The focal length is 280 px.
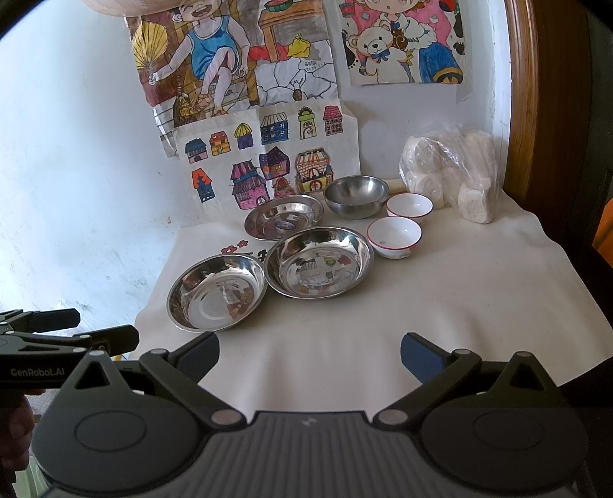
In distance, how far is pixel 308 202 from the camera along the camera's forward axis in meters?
0.60

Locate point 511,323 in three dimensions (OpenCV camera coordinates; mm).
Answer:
(275, 83, 308)

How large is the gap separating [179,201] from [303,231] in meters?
0.33

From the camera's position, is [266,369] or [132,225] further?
[132,225]

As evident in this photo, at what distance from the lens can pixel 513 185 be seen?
513mm

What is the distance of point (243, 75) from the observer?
0.45m

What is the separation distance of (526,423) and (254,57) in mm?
596

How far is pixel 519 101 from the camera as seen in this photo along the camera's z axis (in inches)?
15.46

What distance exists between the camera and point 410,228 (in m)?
0.46

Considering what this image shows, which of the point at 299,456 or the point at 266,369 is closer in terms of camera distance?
the point at 299,456

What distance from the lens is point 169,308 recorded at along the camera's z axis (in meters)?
0.40

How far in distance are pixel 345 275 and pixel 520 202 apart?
18.30 inches

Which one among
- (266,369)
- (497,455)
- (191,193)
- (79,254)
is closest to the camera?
(497,455)

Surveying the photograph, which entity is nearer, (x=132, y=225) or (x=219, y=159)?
(x=219, y=159)

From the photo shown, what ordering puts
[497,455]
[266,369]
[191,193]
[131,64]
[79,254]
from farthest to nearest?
[79,254], [191,193], [131,64], [266,369], [497,455]

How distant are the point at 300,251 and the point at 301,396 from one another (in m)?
0.25

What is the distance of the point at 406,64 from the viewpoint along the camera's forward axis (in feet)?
1.45

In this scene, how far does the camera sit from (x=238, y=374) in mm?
336

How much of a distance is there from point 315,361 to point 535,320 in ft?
1.04

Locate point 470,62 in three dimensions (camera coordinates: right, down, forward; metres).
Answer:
(0.351, -0.439, 0.426)

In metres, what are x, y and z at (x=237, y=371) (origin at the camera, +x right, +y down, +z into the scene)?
(-0.094, 0.140, 0.341)

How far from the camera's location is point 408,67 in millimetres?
447

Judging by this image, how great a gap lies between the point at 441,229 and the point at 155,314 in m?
0.54
